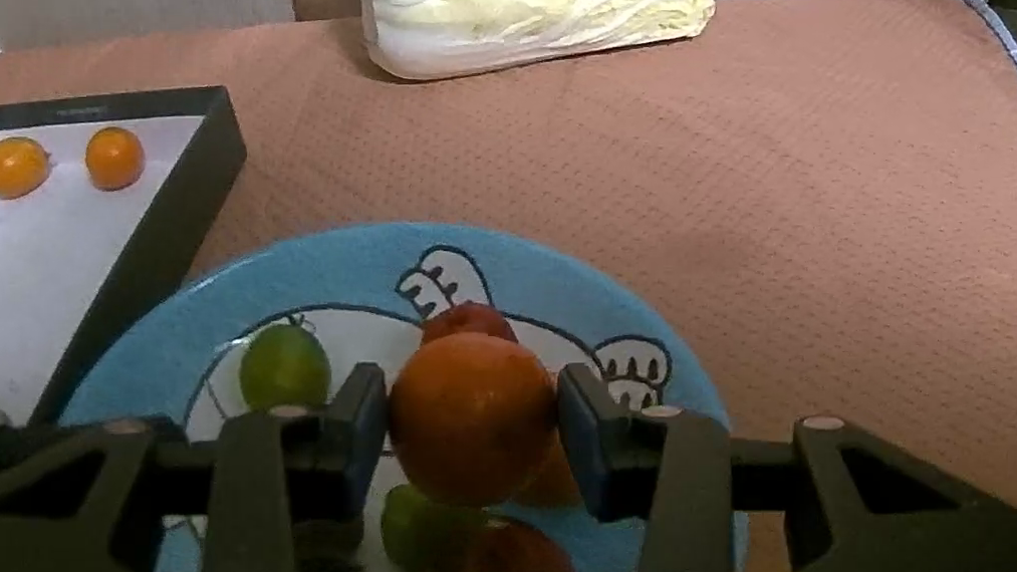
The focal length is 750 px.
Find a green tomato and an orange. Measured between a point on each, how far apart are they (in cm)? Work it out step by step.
Green tomato: at (285, 367), depth ≈ 22.5 cm
Orange: at (112, 159), depth ≈ 33.8 cm
Difference in the image plane ≈ 13.7 cm
Depth difference = 33.8 − 22.5 = 11.3 cm
Straight-line distance = √(difference in the image plane² + depth difference²) = √(13.7² + 11.3²) = 17.8 cm
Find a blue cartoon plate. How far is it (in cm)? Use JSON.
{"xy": [363, 285], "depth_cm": 26.3}
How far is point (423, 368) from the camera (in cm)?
13.6
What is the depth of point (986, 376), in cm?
22.0
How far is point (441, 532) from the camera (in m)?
0.179
